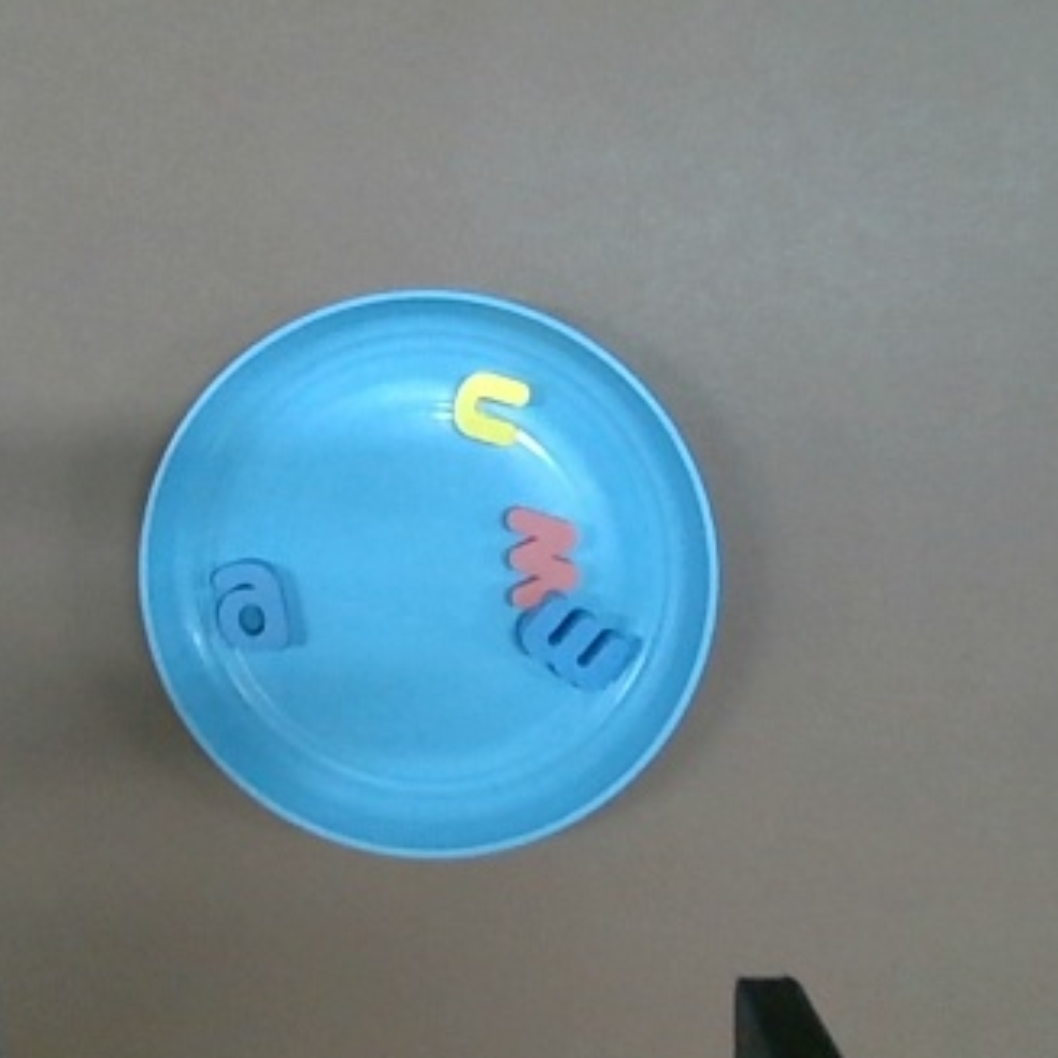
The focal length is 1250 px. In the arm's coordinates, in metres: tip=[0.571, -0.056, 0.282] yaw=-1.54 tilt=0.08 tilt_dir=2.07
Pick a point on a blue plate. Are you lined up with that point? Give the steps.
Blue plate: at (427, 562)
Spot straight below the gripper: (471, 591)
Error right in the picture ≈ -0.016 m
Error up in the picture ≈ 0.010 m
Picture right, in the arm's axes = (cos(yaw), sin(yaw)) = (cos(-1.54), sin(-1.54)) = (0.031, -1.000)
Picture up, in the arm's axes = (-sin(yaw), cos(yaw)) = (1.000, 0.031)
Move = error right × picture right + error up × picture up = -0.016 × (0.031, -1.000) + 0.010 × (1.000, 0.031) = (0.010, 0.016) m
New position = tip + move = (0.571, -0.056) + (0.010, 0.016) = (0.581, -0.040) m
Length of the move = √(0.010² + 0.016²) = 0.019 m
Lined up (within 0.02 m)? 0.019 < 0.02, so yes
